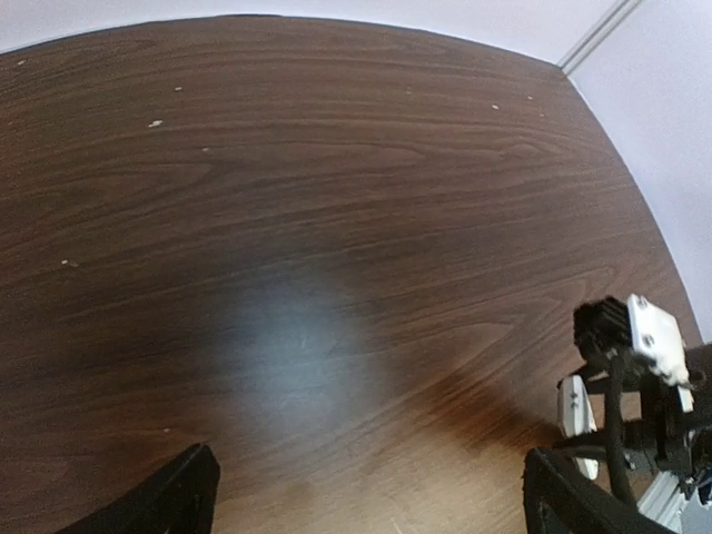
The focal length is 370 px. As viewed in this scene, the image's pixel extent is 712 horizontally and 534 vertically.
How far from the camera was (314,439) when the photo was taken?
9.13 inches

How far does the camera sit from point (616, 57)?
1.849 ft

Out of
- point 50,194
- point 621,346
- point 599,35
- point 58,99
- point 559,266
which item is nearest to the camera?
point 621,346

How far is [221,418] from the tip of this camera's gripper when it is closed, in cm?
15.9

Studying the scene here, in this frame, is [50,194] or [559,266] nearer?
[50,194]

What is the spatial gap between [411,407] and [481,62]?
0.507 metres

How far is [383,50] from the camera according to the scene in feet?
1.365

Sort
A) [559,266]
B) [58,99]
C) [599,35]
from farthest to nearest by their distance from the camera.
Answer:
[599,35] → [559,266] → [58,99]

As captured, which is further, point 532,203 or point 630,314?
point 532,203

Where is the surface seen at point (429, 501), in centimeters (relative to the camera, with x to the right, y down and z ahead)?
(4.8, 16.4, 24.1)

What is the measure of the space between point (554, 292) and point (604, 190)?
265mm

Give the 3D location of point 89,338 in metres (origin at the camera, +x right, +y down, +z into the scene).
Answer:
(-0.184, 0.040, 0.201)

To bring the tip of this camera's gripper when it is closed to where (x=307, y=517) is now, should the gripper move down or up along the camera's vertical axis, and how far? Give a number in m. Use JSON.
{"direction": "down", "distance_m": 0.104}

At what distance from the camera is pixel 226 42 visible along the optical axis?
335mm

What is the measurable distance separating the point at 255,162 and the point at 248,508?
26.0cm

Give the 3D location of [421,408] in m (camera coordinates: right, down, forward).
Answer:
(0.041, 0.097, 0.266)

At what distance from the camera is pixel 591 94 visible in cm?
64.5

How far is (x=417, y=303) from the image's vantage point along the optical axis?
0.297 m

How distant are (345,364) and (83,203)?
236mm

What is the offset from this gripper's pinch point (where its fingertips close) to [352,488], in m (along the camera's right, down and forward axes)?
(-0.010, 0.090, 0.134)

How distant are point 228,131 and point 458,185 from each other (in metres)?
0.227

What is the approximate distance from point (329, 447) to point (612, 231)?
476 millimetres

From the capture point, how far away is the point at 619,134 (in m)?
0.603

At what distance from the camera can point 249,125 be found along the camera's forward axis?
0.998 feet

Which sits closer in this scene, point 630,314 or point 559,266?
point 630,314

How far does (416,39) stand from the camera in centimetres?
45.6

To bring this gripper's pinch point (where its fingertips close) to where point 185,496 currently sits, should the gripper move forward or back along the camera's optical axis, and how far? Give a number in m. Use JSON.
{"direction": "back", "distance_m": 0.018}
